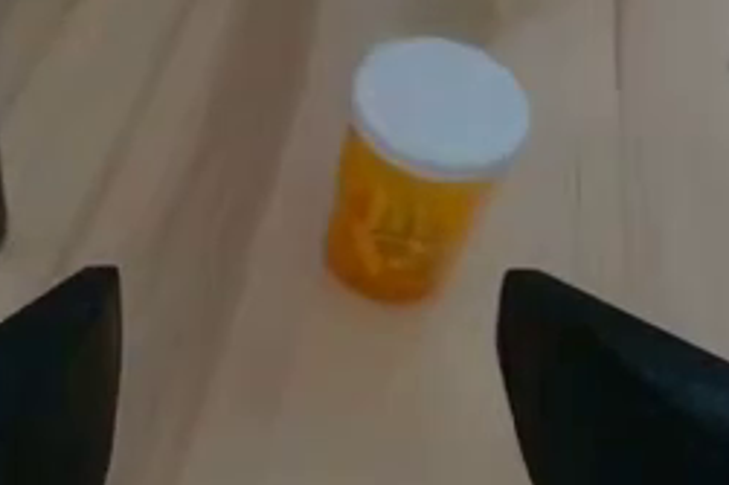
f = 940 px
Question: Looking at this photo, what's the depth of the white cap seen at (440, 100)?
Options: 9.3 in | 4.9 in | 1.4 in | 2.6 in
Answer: 9.3 in

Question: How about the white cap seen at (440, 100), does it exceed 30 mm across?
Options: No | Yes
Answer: Yes

